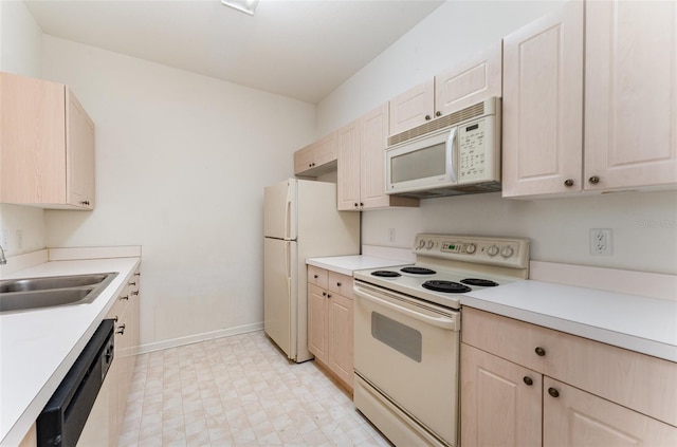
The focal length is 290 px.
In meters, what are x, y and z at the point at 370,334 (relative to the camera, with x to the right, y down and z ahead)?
(0.20, 0.69, 1.77)

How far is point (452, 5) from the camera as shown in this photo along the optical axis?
6.55ft

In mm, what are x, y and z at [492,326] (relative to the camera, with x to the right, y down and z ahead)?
(617, 411, 1151)

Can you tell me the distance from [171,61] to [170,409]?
9.67ft

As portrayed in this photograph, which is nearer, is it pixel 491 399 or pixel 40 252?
pixel 491 399

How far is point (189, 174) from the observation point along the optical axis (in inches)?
115

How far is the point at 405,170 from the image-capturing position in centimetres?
190

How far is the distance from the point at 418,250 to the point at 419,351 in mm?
830

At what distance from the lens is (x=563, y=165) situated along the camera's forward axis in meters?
1.21

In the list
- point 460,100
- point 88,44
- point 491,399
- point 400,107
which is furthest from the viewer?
point 88,44

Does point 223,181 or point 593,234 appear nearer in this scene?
point 593,234

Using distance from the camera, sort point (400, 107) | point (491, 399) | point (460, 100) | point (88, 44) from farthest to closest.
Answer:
point (88, 44), point (400, 107), point (460, 100), point (491, 399)

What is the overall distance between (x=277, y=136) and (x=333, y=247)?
63.7 inches

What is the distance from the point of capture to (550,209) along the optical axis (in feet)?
4.91

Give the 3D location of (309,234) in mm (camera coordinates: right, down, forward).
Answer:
(-259, 94, 2559)

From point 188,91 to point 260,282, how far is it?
215 cm

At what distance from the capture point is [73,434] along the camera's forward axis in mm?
711

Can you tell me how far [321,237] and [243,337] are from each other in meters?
1.46

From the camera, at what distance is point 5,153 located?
1.68m

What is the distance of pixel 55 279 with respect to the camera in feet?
5.52

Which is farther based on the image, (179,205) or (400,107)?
(179,205)

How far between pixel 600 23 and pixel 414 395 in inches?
70.6

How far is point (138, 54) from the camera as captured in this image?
8.63 ft
